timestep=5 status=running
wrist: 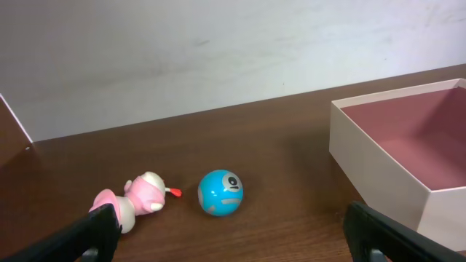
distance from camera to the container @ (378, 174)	9.8 inches.
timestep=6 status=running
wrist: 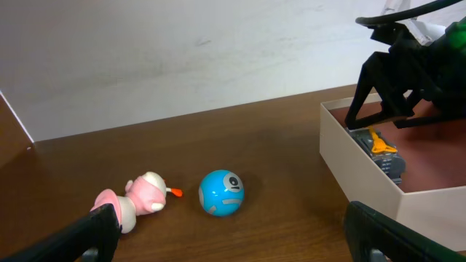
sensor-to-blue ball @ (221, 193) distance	11.3 inches.
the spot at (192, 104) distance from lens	24.6 inches.
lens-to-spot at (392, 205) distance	8.1 inches.
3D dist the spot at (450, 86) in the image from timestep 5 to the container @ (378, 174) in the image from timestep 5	8.3 inches.
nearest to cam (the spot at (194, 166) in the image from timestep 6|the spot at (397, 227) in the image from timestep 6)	The spot at (397, 227) in the image from timestep 6.
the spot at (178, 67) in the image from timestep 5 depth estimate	22.7 inches.
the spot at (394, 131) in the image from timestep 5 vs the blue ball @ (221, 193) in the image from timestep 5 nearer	The blue ball @ (221, 193) in the image from timestep 5.
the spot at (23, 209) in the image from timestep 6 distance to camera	15.8 inches.
